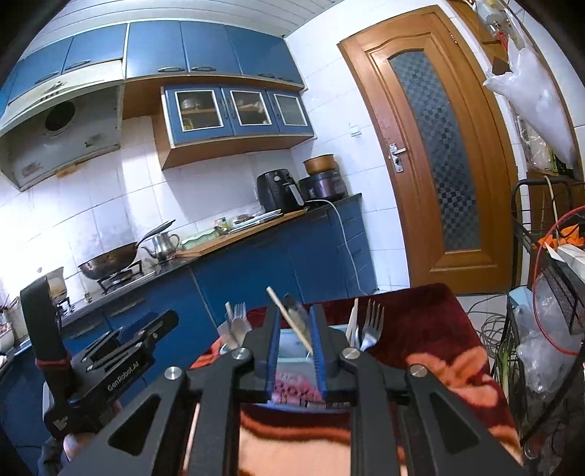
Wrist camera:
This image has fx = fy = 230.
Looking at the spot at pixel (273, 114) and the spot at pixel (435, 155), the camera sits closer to the spot at pixel (435, 155).
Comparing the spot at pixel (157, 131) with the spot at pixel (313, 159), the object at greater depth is the spot at pixel (313, 159).
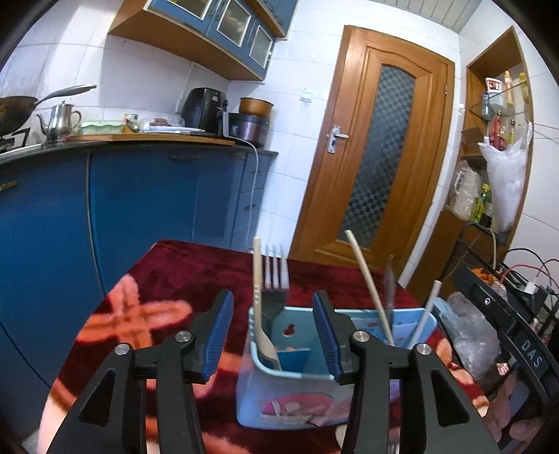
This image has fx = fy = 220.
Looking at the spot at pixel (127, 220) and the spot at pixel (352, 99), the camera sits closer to the spot at pixel (127, 220).
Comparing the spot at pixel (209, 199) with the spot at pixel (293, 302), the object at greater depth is the spot at pixel (209, 199).
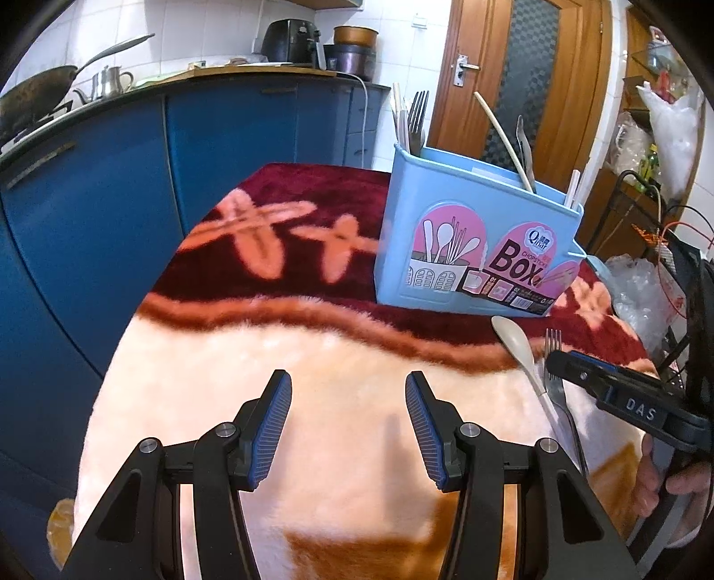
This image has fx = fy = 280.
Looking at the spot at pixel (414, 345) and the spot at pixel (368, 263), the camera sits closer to the spot at pixel (414, 345).
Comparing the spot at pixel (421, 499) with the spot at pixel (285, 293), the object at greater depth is the spot at pixel (285, 293).
